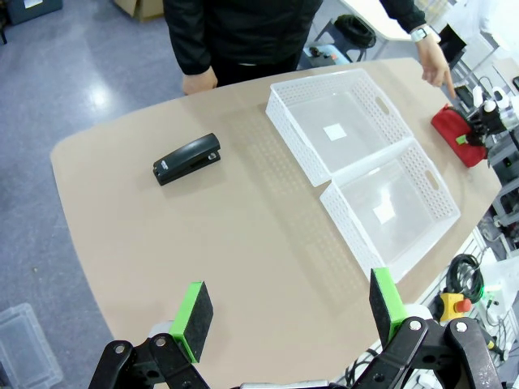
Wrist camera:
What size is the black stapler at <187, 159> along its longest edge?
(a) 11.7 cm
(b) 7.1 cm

a

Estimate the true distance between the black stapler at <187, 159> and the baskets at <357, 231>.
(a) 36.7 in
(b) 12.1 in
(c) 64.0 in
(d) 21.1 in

b

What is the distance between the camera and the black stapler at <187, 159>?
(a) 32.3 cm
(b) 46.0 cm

b

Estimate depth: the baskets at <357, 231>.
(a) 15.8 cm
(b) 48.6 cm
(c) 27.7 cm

b

